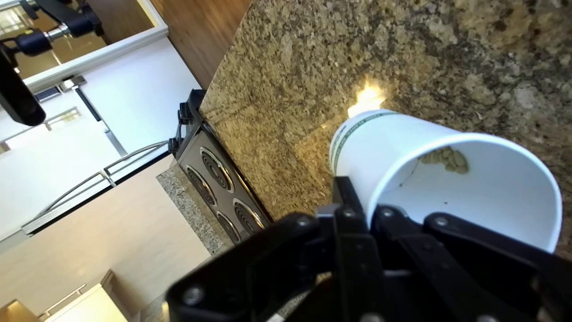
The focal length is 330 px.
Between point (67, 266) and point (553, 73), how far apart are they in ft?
6.27

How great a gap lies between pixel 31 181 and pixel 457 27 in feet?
9.98

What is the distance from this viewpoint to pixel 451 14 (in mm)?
275

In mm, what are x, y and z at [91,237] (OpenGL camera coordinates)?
(-988, -382, -1645)

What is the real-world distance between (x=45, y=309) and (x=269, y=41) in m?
1.69

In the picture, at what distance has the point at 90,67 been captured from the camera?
2930 millimetres

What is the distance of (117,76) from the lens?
3.00m

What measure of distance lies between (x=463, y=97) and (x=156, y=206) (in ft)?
5.73

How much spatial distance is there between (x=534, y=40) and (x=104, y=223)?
1.88 m

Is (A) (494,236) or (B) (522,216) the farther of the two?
(B) (522,216)

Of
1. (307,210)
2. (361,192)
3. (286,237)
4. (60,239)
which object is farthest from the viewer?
(60,239)

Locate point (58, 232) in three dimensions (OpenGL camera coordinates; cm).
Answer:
(-113.4, -35.0, -162.0)

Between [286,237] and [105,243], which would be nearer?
[286,237]

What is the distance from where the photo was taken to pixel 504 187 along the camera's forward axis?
0.16 metres

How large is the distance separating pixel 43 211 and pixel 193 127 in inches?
51.31

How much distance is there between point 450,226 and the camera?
0.381ft

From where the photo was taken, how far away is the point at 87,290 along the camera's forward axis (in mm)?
1345

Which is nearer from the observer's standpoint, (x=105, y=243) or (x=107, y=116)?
(x=105, y=243)

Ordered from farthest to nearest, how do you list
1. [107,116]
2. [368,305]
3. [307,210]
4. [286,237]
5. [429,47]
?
[107,116]
[307,210]
[429,47]
[286,237]
[368,305]

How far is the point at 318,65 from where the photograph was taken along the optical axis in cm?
43.5

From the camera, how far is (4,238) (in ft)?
5.34

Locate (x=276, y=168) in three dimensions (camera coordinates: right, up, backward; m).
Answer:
(-0.027, -0.017, -0.727)

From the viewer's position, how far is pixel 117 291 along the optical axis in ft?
5.23
